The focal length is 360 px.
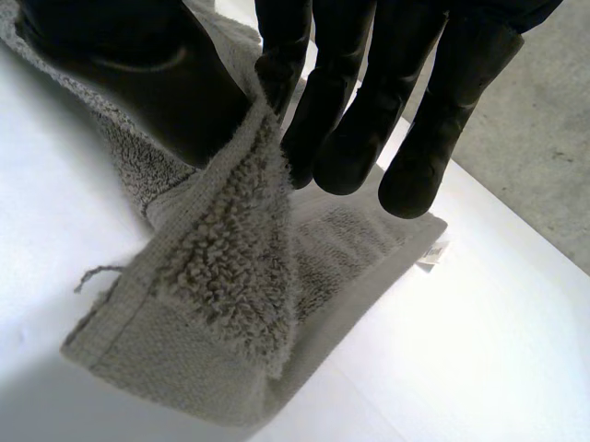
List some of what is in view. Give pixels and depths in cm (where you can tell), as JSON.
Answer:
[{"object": "small white label", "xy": [430, 253], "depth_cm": 33.3}, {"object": "towel", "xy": [220, 295]}]

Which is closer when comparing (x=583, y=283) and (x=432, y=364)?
(x=432, y=364)

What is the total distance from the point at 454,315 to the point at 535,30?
1.574ft

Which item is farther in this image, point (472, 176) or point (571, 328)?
point (472, 176)

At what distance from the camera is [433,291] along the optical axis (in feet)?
0.959

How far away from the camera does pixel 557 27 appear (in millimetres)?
509

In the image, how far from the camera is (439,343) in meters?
0.254

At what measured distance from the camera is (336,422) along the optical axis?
0.579 ft

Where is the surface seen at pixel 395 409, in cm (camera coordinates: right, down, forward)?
(5.8, 10.6, 20.0)

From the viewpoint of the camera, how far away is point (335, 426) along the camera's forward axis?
0.174 meters

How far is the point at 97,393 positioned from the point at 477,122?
2.092 feet

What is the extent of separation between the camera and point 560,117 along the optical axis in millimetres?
537

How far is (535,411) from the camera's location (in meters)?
0.260

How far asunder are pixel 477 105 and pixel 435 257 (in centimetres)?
37.7

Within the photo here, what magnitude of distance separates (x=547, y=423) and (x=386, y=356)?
0.144 meters

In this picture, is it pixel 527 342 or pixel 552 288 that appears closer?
pixel 527 342

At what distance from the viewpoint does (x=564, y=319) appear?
1.287ft

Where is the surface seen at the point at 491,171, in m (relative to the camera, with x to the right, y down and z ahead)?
(0.336, -0.078, 0.607)
